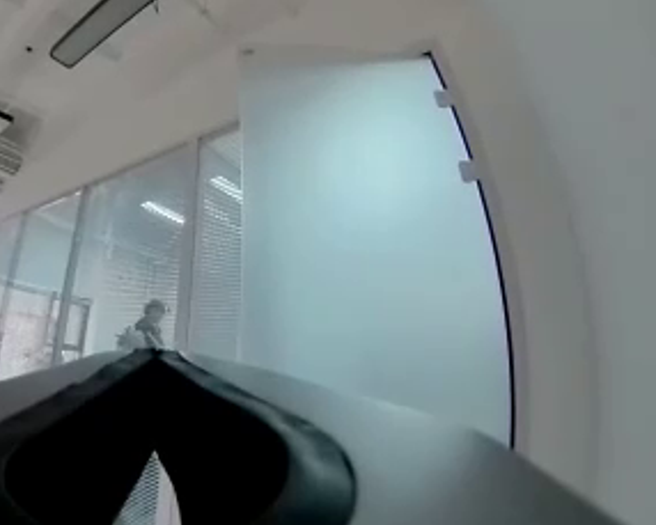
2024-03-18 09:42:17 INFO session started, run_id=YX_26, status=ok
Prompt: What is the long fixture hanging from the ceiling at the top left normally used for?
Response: It is normally used to light up a room.

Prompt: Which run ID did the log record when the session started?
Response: YX_26

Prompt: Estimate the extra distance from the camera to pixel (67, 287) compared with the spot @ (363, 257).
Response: 0.89 meters.

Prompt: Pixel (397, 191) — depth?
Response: 1.32 meters.

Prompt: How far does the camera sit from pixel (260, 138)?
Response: 1.16 meters.

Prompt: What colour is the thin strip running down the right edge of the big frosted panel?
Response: Black

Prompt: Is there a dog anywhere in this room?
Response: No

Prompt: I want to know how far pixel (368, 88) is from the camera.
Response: 1.40 meters.

